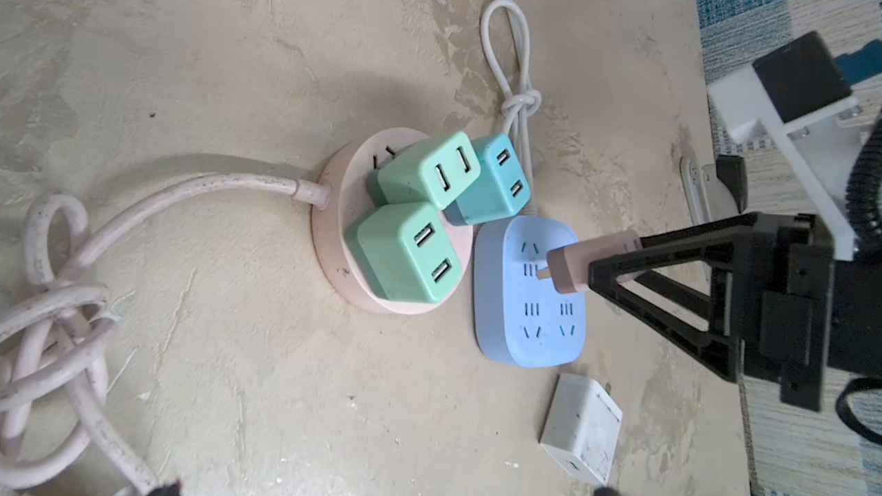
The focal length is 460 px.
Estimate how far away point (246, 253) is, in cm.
23.5
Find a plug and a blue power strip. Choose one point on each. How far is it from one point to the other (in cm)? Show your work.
Plug: at (400, 245), depth: about 20.2 cm
Blue power strip: at (530, 320), depth: about 31.9 cm
Difference across the image: about 11.0 cm
Depth difference = 31.9 - 20.2 = 11.7 cm
Total distance = sqrt(difference across the image^2 + depth difference^2) = sqrt(11.0^2 + 11.7^2) = 16.1 cm
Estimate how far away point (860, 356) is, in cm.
19.5
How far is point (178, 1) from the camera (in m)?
0.232
